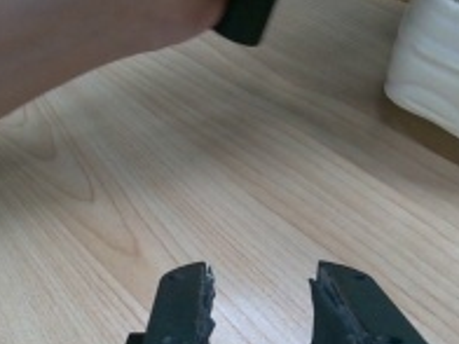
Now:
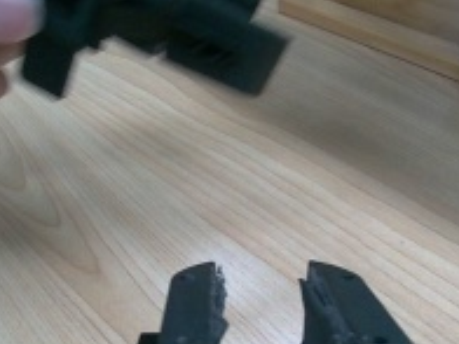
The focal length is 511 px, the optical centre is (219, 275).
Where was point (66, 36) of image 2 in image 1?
moved
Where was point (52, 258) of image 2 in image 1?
[86, 237]
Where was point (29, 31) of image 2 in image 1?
out of view
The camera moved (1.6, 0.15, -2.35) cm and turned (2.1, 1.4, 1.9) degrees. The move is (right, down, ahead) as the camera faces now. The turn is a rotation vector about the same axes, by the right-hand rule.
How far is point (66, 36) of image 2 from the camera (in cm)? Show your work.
Match in image 1: it moved, so can't triangulate
Estimated depth: about 14.5 cm
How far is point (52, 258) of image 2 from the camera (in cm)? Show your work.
Match in image 1: (86, 237)
Lens distortion: small
Corrected for the turn = (86, 237) rotated by (-2.1, -1.4, -1.9) degrees = (72, 260)
Shift in x = 72 - 52 = 20 px
Pixels from centre = 72 - 219 = -147 px
Depth = (focal length * move right - pixels from centre * move ahead) / shift = (511 * 1.6 - (-147) * (-2.35)) / 20 = (817.6 - 345.45) / 20 = 472.15 / 20 = 23.6 cm
